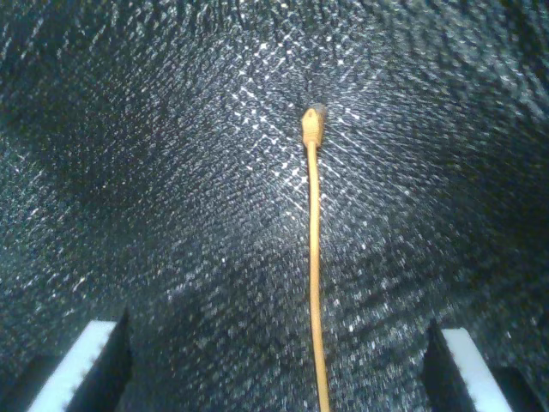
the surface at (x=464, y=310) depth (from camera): 352 mm
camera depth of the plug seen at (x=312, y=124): 375 mm
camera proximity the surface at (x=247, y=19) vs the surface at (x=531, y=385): The surface at (x=531, y=385)
